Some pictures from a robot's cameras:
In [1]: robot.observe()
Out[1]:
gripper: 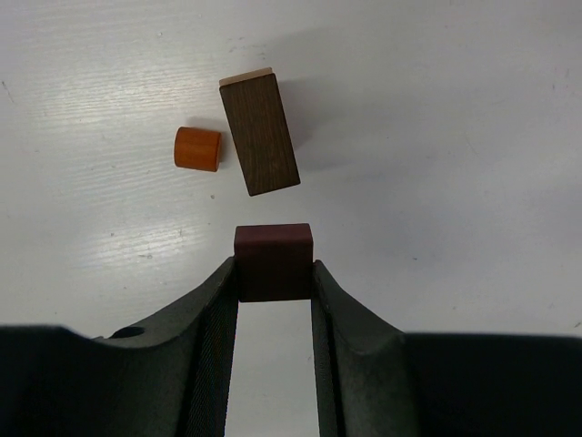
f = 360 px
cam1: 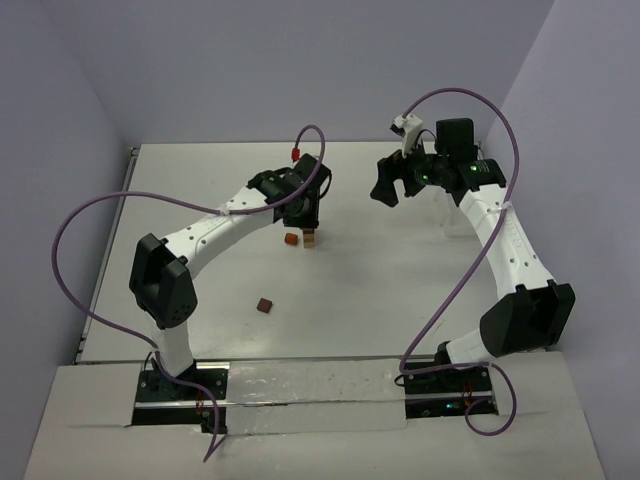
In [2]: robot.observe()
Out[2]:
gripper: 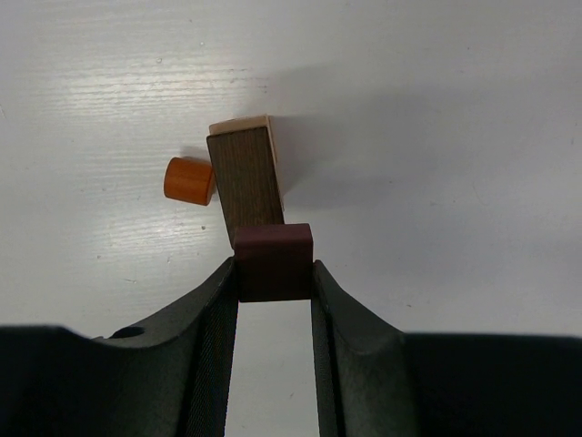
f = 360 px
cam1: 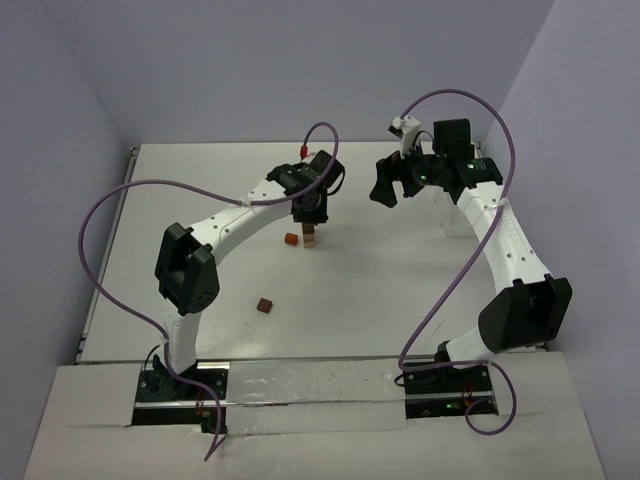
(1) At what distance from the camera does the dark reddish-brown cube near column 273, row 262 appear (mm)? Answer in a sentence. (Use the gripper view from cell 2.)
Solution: The depth is 133 mm.
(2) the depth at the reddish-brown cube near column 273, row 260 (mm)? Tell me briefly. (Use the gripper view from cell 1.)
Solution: Looks like 133 mm.
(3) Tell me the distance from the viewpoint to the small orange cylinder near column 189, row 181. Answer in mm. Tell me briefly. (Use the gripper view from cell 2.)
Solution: Maybe 239 mm.
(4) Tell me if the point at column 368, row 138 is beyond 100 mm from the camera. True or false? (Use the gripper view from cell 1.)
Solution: True.
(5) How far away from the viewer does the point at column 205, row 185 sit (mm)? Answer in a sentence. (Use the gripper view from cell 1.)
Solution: I'd estimate 284 mm.
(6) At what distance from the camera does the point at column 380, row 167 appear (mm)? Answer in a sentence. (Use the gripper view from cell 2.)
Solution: The depth is 267 mm.
